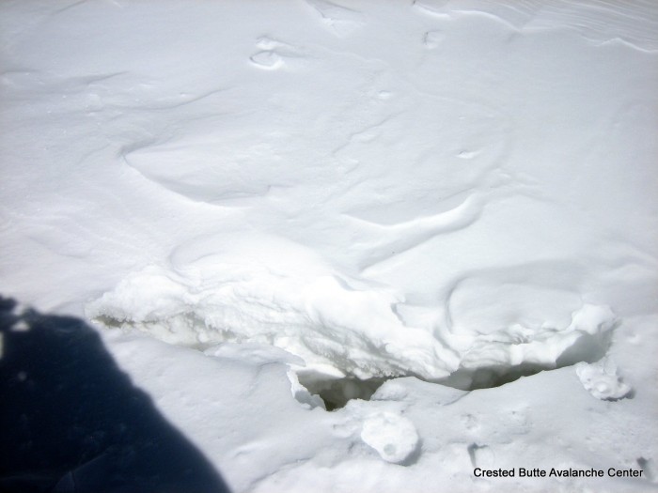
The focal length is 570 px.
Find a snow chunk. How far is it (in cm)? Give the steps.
Pixel: (390, 436)
Edges: (365, 421), (415, 450)
Apparent size = √((415 − 365)² + (450 − 421)²) = 58 px
Physical size ≈ 11.2 cm
Distance = focal length × physical size / apparent size = 570 × 11.2 / 58 = 110.1 cm
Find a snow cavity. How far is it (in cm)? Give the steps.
Pixel: (342, 324)
Edges: (98, 298), (602, 354)
Apparent size = √((602 − 98)² + (354 − 298)²) = 507 px
Physical size ≈ 117.8 cm
Distance = focal length × physical size / apparent size = 570 × 117.8 / 507 = 132.4 cm
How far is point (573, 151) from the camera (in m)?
1.675
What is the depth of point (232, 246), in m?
1.399
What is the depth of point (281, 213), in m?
1.483
